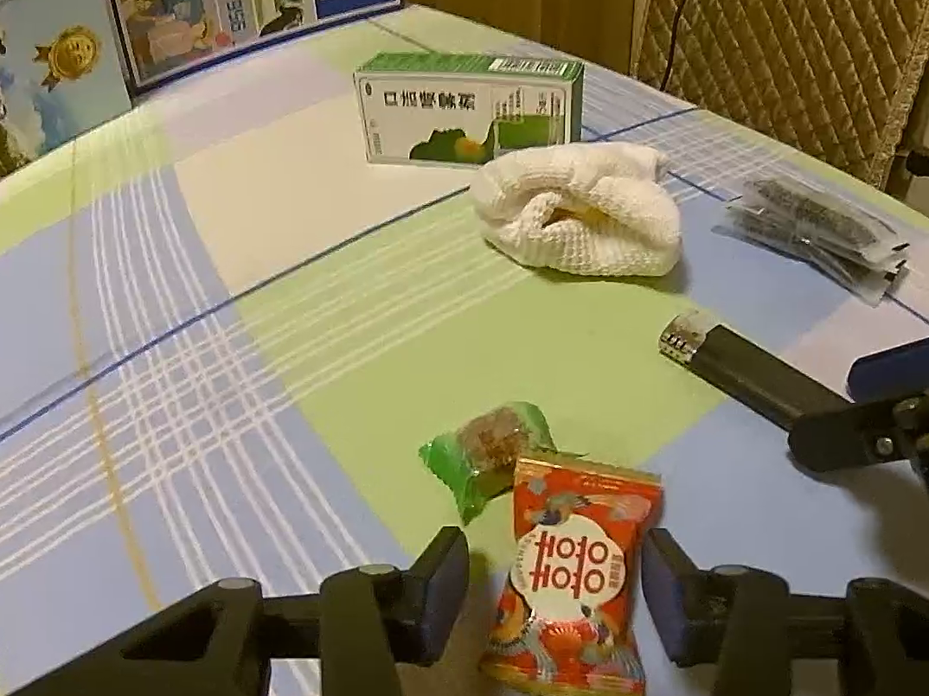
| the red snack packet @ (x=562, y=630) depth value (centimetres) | 14.1 |
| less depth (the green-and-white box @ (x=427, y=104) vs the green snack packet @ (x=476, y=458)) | green snack packet |
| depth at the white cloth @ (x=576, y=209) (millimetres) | 250 |
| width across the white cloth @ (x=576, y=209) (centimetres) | 5.2 |
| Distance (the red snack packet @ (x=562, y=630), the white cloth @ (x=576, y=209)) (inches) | 6.5 |
